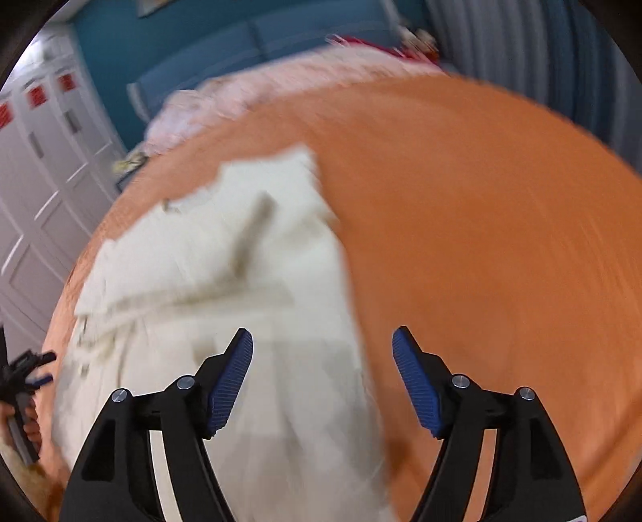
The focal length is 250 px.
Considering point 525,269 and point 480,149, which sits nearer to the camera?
point 525,269

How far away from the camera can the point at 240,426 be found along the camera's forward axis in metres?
0.148

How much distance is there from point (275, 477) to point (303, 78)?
4.569 feet

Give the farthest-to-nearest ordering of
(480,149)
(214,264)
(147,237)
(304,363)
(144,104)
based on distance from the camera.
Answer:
(144,104) → (147,237) → (480,149) → (214,264) → (304,363)

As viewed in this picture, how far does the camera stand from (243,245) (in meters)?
0.260

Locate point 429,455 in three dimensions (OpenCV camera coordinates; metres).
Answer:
(0.067, 0.117, 0.114)

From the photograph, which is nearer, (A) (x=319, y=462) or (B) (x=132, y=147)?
(A) (x=319, y=462)

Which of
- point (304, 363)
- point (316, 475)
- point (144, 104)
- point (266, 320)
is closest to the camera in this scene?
point (316, 475)

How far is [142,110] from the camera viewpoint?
1.112 m

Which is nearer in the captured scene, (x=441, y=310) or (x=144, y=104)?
(x=441, y=310)

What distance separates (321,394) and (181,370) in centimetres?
13.6

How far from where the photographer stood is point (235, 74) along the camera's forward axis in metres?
1.026

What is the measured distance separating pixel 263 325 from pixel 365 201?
18.8 centimetres

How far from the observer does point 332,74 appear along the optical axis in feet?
3.149

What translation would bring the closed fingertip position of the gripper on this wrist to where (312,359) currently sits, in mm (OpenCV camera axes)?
(-9, 27, 41)

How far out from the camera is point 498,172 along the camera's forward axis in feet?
0.892

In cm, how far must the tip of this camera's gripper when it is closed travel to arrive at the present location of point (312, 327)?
5.8

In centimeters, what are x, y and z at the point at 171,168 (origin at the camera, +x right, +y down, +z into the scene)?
(-53.9, -36.4, 71.0)

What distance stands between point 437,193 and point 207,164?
0.591 m

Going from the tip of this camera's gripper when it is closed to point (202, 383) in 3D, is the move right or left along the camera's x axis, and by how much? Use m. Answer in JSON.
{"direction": "left", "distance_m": 0.043}

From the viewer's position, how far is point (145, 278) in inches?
11.69

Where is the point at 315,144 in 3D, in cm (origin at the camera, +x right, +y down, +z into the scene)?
(-1.7, -25.5, 45.3)

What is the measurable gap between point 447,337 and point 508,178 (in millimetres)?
264

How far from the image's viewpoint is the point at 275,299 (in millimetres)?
211

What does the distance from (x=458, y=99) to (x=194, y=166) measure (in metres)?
0.811

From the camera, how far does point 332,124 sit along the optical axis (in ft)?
1.686

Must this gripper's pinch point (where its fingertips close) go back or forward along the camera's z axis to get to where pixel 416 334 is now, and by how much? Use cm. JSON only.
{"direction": "forward", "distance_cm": 4.4}
